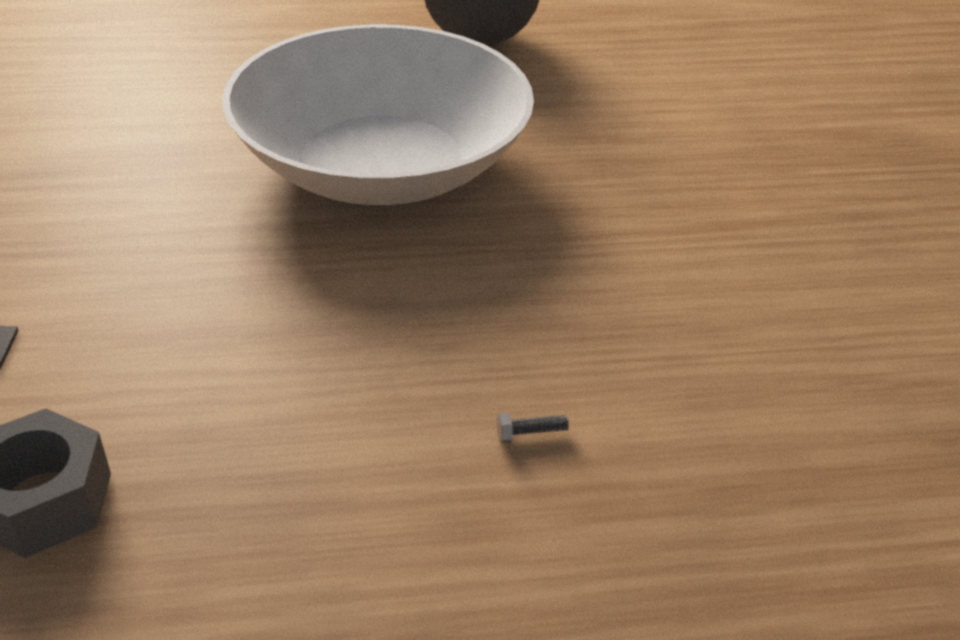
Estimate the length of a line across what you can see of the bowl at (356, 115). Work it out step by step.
Actual size ≈ 13.3 cm
Endpoints: (225, 115), (530, 115)
Size in pixels = 530 - 225 = 305 px
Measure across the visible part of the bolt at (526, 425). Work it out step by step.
Actual size ≈ 2.6 cm
Endpoints: (497, 429), (568, 421)
Size in pixels = sqrt((568 - 497)^2 + (429 - 421)^2) = 71 px
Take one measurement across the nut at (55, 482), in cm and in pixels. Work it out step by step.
Actual size ≈ 4.2 cm
Endpoints: (55, 412), (55, 544)
Size in pixels = 544 - 412 = 132 px
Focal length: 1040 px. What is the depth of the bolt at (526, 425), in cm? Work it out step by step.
Distance = focal length * actual size / size in pixels = 1040 * 2.6 / 71 = 38.1 cm
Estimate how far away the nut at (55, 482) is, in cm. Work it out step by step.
Distance = focal length * actual size / size in pixels = 1040 * 4.2 / 132 = 33.1 cm
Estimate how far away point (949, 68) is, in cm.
59.1
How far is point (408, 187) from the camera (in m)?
0.43
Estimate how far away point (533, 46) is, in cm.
59.3
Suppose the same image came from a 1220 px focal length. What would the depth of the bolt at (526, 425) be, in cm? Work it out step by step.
Distance = focal length * actual size / size in pixels = 1220 * 2.6 / 71 = 44.7 cm
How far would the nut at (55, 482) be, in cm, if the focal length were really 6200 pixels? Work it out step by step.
Distance = focal length * actual size / size in pixels = 6200 * 4.2 / 132 = 197.3 cm
